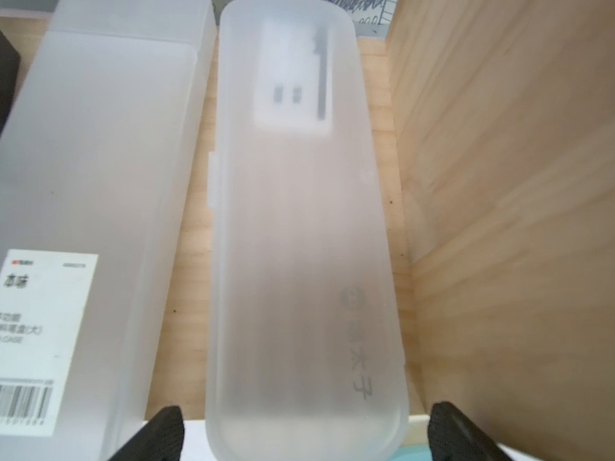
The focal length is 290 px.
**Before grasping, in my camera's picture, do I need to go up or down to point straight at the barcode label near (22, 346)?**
Up.

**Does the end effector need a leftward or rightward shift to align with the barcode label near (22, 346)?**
Left.

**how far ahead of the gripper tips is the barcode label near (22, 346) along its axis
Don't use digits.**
One centimetre.

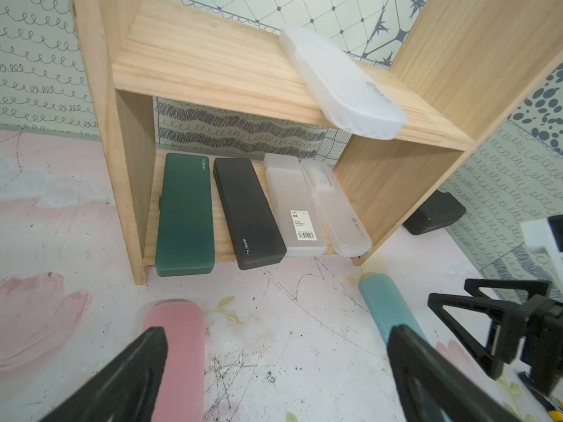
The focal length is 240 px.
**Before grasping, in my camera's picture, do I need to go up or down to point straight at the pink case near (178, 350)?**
Down.

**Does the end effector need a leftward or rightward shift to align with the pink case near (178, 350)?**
Left.

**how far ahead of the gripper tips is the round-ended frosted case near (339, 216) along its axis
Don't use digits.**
Thirty-one centimetres.

